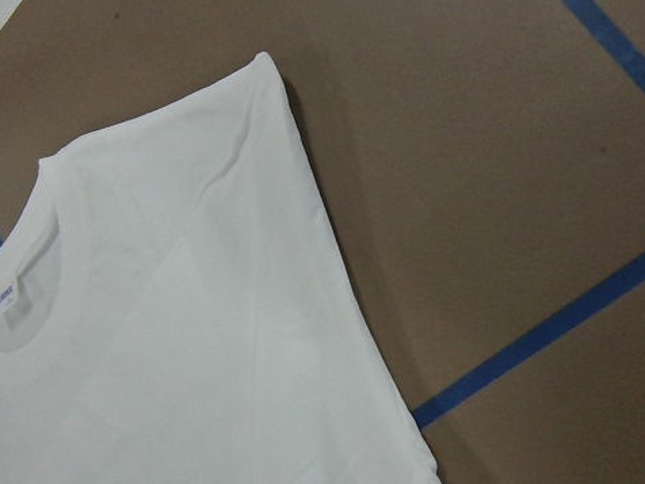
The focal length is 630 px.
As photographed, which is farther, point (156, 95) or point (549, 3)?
point (156, 95)

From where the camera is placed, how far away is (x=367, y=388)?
1.067 ft

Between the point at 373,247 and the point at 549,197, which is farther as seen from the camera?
the point at 373,247

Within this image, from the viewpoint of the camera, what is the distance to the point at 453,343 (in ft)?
1.022

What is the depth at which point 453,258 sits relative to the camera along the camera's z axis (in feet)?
1.021

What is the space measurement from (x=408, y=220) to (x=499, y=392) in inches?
3.76

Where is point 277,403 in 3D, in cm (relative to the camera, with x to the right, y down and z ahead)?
(-2.5, 8.9, 35.3)

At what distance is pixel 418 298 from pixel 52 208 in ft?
0.910

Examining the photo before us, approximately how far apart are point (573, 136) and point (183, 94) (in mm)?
238

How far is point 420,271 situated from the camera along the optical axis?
0.320 m

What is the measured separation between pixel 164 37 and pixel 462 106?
20.7 centimetres

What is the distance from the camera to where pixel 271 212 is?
35.7 cm

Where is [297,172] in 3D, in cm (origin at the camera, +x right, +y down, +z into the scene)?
(-1.4, -3.8, 34.4)

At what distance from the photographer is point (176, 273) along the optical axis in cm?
39.6

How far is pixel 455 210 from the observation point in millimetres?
310

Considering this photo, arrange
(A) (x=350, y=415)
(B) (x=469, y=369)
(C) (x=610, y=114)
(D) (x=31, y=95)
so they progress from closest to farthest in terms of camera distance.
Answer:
(C) (x=610, y=114) → (B) (x=469, y=369) → (A) (x=350, y=415) → (D) (x=31, y=95)

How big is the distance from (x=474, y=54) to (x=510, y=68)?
0.064 feet

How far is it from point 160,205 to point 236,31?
0.118 meters

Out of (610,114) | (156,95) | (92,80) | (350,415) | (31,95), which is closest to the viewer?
(610,114)

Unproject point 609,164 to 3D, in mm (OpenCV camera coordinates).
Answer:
(130, -35, 275)

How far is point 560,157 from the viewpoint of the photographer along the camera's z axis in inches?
11.24

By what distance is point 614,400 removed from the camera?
0.275 meters

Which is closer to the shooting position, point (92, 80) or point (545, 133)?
point (545, 133)
